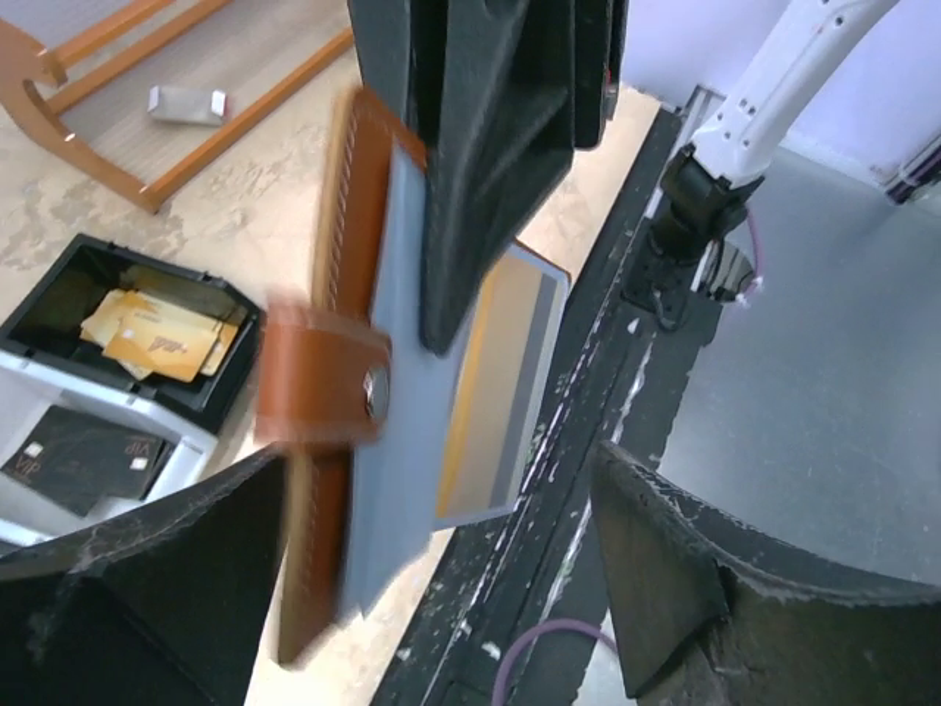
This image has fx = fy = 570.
[request] Is the closest approach of the TCP's axis to the leather at [355, 191] within 1.3 in?
[reply] No.
